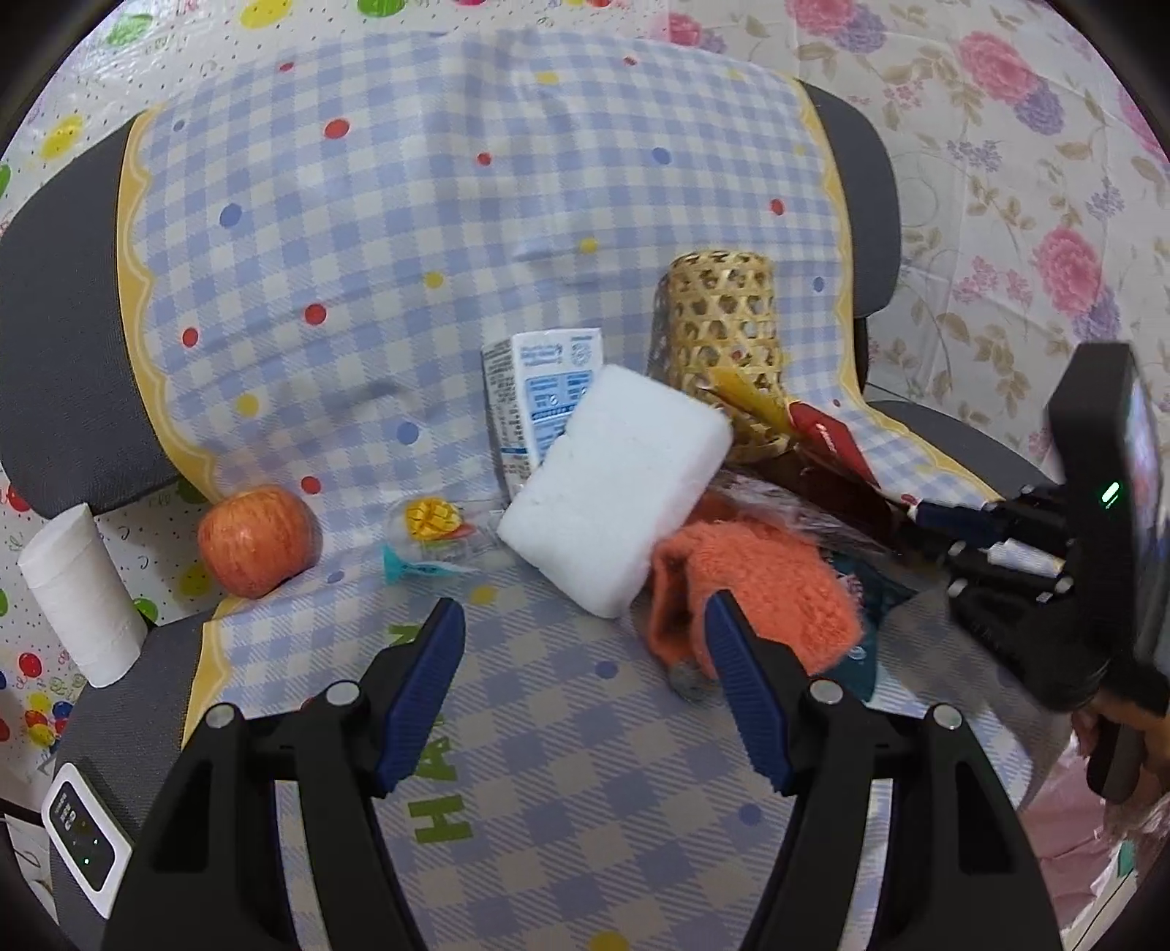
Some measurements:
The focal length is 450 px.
Q1. To guard the white foam block near <640, 450> against a sideways collision with the apple, on which side of the white foam block near <640, 450> should a bumper go, right or left?
A1. left

Q2. If motion from the white foam block near <640, 450>'s position to the apple's position continued one more equal step, would it end up to the right or left of the apple?
A2. left

